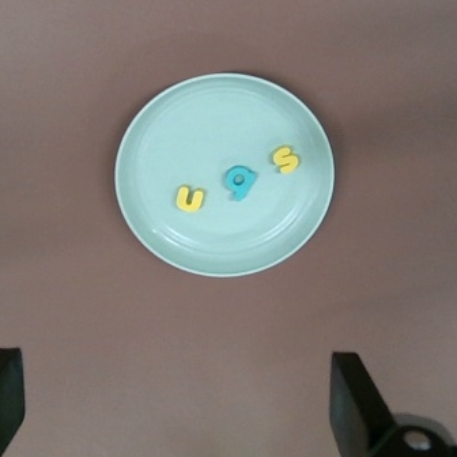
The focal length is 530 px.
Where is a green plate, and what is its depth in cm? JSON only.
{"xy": [211, 123], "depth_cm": 47.9}
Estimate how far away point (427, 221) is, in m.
0.523
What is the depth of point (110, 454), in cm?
62.9
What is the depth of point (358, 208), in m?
0.517
